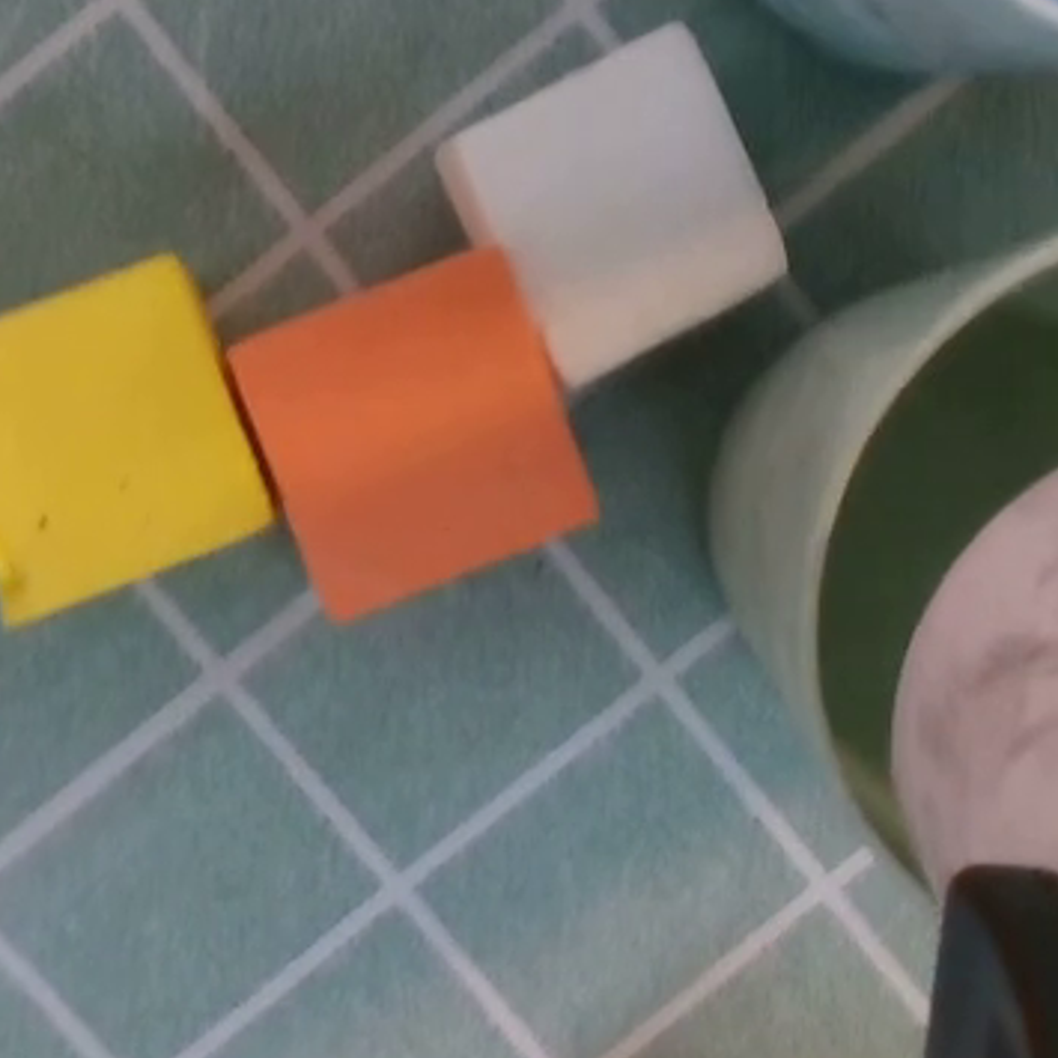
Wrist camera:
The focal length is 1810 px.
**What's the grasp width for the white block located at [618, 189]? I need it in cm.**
3.3 cm.

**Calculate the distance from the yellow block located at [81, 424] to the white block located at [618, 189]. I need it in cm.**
7.3 cm.

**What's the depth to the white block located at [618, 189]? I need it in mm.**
229 mm.

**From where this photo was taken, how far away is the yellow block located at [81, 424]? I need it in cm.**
21.9 cm.

